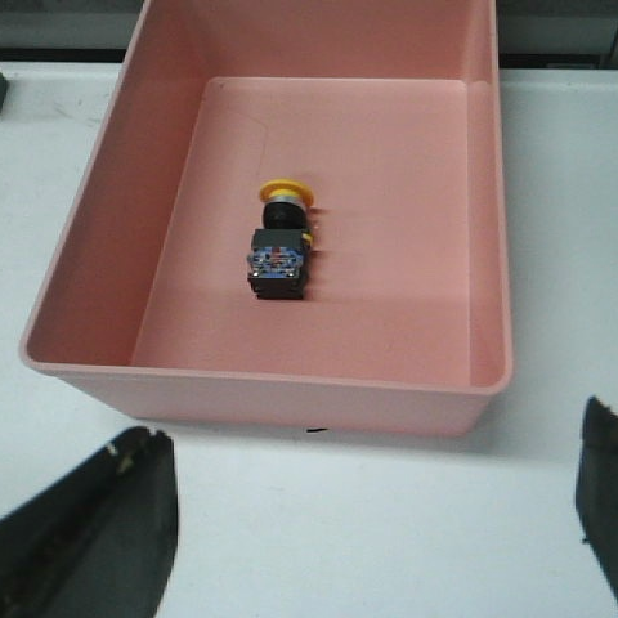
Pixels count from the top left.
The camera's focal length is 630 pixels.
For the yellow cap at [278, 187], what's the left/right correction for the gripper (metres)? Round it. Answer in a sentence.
For the fingers to line up with the yellow cap at [278, 187], the hand should shift 0.06 m left.
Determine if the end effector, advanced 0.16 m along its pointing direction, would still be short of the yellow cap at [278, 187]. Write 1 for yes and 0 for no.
1
